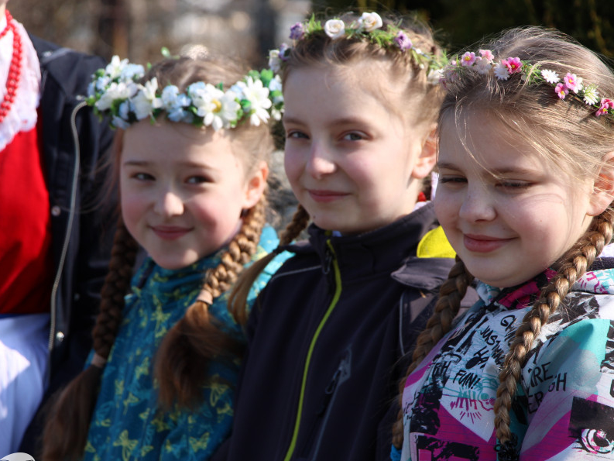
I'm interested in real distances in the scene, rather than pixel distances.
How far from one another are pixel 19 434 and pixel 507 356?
199 cm

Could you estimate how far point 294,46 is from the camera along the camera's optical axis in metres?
2.35

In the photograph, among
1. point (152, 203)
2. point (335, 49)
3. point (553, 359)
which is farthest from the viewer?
point (152, 203)

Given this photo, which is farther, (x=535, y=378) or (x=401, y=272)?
(x=401, y=272)

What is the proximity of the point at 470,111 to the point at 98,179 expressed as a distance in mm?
1746

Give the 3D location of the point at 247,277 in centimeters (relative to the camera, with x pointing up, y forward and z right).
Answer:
(-15, 250, -19)

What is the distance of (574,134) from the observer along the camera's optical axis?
1601 millimetres

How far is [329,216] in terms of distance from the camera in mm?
2175

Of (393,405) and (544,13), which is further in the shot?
(544,13)

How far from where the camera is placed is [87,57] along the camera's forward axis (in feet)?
10.1

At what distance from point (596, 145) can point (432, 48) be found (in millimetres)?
817

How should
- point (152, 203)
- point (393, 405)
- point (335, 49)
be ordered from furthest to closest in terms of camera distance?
point (152, 203) > point (335, 49) > point (393, 405)

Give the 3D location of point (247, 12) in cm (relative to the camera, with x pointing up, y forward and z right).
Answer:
(450, 1590, -123)

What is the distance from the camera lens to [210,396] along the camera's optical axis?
2.46 metres

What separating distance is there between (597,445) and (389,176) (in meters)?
1.01

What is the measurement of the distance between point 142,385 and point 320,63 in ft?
4.00

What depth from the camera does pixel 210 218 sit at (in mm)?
2606

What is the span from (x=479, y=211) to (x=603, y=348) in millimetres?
376

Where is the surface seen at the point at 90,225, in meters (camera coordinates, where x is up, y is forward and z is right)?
(0.02, 2.99, -0.85)

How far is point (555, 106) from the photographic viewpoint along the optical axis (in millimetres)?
1619

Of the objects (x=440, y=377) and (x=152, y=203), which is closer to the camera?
(x=440, y=377)

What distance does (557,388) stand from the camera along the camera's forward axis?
4.66ft

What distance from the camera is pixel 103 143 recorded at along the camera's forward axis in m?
3.00
